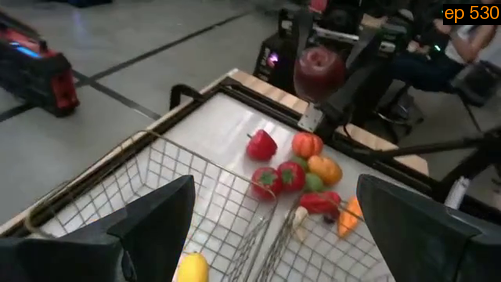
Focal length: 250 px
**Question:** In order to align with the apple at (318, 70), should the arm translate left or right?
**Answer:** right

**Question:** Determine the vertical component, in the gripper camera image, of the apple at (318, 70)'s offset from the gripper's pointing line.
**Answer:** 1.3 inches up

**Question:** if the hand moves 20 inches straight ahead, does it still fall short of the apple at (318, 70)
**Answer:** no

